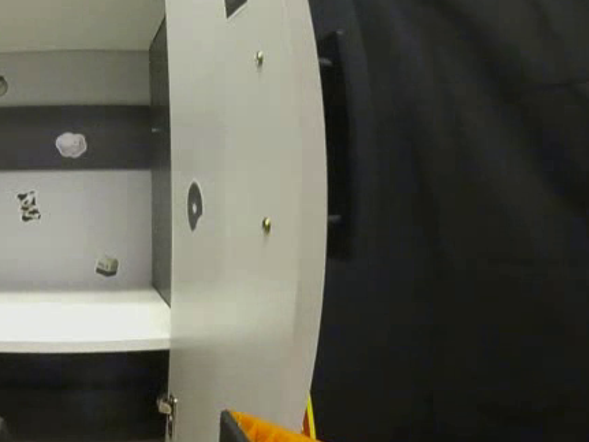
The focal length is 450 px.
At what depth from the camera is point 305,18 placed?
0.20m

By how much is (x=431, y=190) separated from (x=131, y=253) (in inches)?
28.81

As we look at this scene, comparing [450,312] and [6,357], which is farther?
[450,312]

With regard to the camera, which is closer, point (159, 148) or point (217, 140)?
point (217, 140)

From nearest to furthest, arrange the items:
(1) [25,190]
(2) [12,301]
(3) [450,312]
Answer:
(2) [12,301]
(1) [25,190]
(3) [450,312]

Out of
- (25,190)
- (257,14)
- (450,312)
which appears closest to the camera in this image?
(257,14)

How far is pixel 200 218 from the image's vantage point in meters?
0.33

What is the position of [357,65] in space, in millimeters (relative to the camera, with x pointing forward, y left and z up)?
(1119, -206, 464)

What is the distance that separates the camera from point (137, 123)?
0.67 m

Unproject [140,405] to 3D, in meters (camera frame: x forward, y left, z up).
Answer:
(0.569, 0.207, -0.319)

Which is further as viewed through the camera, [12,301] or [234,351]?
[12,301]

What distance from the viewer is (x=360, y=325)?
1.07 metres

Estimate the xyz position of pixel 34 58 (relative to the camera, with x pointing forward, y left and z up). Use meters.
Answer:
(0.579, 0.408, 0.320)

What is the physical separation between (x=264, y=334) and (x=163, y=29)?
520 millimetres

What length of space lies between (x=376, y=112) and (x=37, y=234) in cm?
89.0

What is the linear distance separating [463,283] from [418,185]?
0.940 ft

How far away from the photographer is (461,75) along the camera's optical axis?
38.58 inches

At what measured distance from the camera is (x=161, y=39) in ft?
1.83

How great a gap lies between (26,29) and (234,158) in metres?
0.49

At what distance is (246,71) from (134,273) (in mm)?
532

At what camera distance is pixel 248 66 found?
0.794ft

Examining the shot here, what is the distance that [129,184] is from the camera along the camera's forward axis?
2.187ft

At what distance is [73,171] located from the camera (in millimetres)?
621
